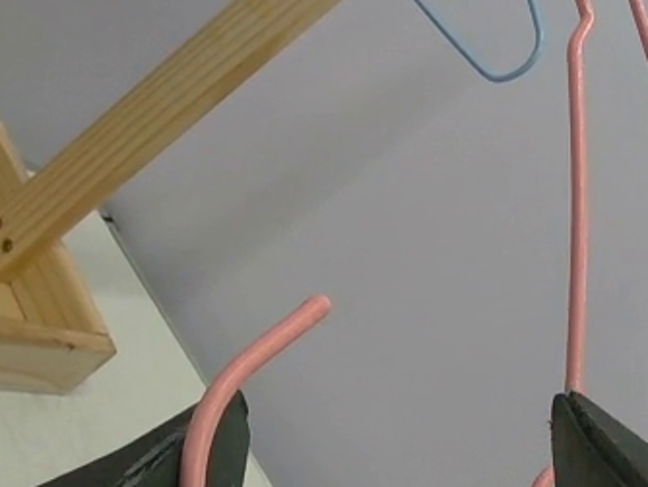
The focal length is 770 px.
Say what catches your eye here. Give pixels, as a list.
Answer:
- blue hanger [449,37]

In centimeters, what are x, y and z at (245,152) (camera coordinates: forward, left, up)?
(86.1, 8.2, 9.7)

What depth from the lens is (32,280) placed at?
592 millimetres

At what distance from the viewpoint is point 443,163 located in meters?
0.782

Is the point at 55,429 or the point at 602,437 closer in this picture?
the point at 602,437

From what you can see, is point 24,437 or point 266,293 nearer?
point 24,437

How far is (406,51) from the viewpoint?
0.814 metres

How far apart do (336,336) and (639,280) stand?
1.013ft

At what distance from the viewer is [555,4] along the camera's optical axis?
0.766 m

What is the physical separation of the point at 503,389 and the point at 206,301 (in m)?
0.335

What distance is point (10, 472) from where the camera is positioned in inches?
18.76

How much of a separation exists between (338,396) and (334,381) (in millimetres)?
17

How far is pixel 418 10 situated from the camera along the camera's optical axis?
32.09 inches

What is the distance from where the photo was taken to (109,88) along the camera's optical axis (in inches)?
30.45

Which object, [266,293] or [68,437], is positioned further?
[266,293]

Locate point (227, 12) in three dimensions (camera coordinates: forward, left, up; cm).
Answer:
(54.6, 6.3, 15.5)

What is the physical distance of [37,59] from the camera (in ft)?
2.270

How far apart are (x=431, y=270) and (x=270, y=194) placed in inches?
7.74
